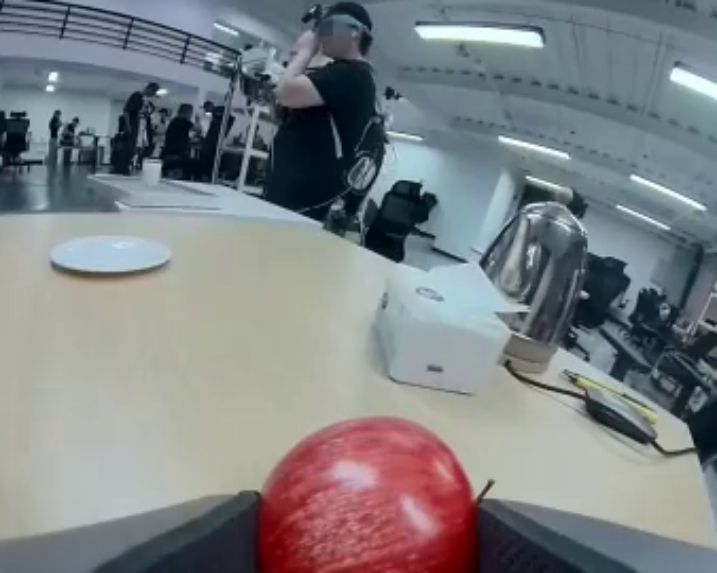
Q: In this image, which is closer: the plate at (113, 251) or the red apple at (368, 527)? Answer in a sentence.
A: When the plate at (113, 251) and the red apple at (368, 527) are compared by distance to the camera, the closer is the red apple.
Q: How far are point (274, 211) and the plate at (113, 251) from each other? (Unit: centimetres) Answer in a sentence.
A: The direct distance between point (274, 211) and the plate at (113, 251) works out to 69.7 centimetres.
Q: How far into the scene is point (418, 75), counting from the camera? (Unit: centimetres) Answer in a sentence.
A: Point (418, 75) lies at roughly 429.2 centimetres from the camera.
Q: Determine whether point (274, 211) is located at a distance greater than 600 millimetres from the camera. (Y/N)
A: Y
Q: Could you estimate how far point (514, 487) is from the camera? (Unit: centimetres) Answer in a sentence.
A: The distance between the lens and point (514, 487) is 17.4 centimetres.
